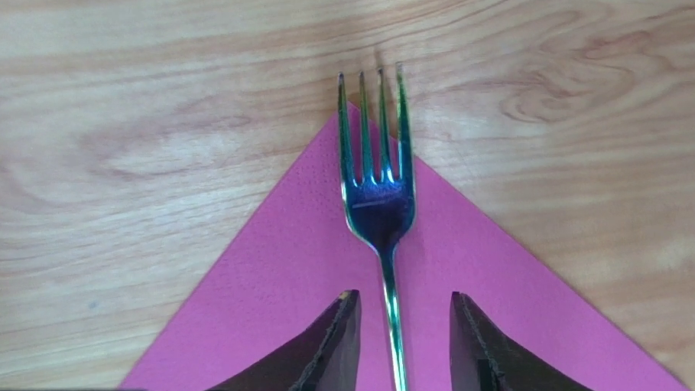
Judging by the camera view, is the fork located at 378,196 farther away than 5.9 cm from the gripper's fingertips, straight-line? (yes/no) no
Should the robot move its gripper left or right to line up with the napkin located at 293,259? left
In the displayed image, does the fork located at 378,196 lie down or up relative to the napkin located at 293,259? up
